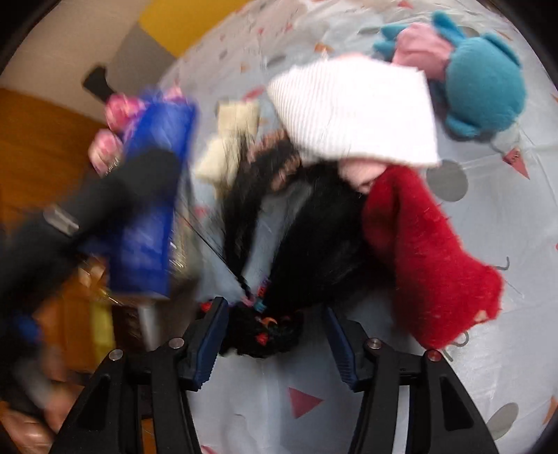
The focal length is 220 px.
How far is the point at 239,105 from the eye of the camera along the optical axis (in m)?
0.187

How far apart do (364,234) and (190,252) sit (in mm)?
157

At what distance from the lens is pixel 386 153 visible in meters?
0.085

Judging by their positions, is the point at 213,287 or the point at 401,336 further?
the point at 213,287

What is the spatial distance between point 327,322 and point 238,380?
0.327 feet

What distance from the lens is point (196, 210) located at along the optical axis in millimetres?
216

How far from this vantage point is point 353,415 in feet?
0.314

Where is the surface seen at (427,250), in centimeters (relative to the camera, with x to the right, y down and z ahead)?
(5.9, 0.2, 6.7)

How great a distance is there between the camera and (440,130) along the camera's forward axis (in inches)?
3.99

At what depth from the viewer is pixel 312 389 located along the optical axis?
116 mm

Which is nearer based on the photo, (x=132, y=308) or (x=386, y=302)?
(x=386, y=302)

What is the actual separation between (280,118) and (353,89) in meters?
0.058

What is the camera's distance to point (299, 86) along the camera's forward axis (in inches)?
4.89

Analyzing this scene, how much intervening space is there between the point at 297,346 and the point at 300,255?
0.066 m

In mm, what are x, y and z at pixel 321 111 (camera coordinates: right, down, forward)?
(29, -80, 109)

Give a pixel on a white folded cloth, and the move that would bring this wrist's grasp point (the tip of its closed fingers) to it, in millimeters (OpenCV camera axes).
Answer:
[359,112], offset (45, -108, -36)

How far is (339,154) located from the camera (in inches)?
3.72

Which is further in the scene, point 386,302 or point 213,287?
point 213,287

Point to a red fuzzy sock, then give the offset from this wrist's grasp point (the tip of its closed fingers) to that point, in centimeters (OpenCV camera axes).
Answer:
(429, 258), offset (5.8, -3.1, -6.3)
